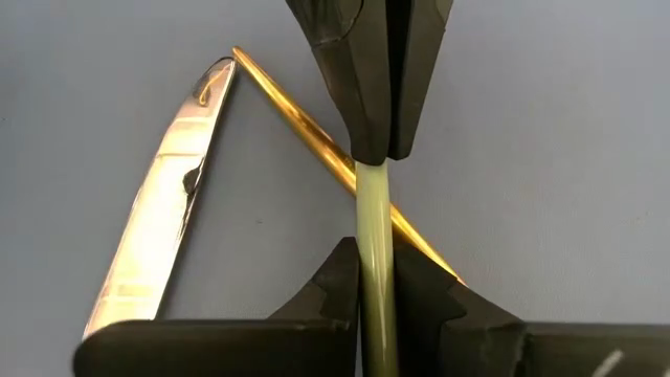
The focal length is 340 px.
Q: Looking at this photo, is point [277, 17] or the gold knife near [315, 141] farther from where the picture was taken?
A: Point [277, 17].
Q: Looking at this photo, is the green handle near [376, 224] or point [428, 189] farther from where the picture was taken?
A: Point [428, 189].
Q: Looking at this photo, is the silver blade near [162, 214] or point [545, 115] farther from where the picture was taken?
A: Point [545, 115].
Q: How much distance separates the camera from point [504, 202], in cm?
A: 12.8 cm.
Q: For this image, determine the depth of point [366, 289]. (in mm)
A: 87 mm.
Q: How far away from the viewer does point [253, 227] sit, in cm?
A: 11.6 cm.
